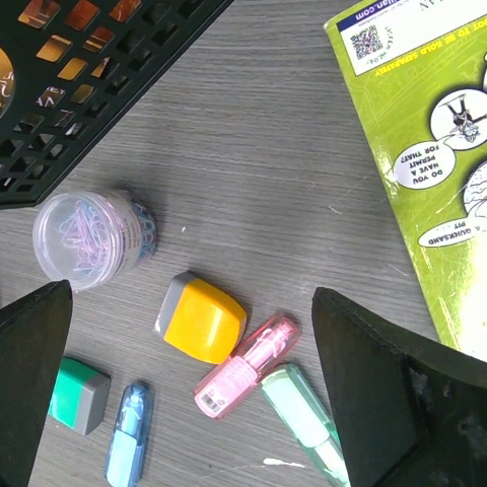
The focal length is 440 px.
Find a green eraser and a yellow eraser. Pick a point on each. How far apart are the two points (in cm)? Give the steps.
Green eraser: pixel (79, 396), depth ~ 31.7 cm
Yellow eraser: pixel (202, 317), depth ~ 26.7 cm
Gap across the image ~ 11.0 cm
Depth gap = 31.7 - 26.7 = 5.0 cm
Total distance = sqrt(gap across the image**2 + depth gap**2) = sqrt(11.0**2 + 5.0**2) = 12.1 cm
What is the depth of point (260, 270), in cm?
27.3
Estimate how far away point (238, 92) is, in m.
0.263
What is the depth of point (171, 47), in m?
0.265
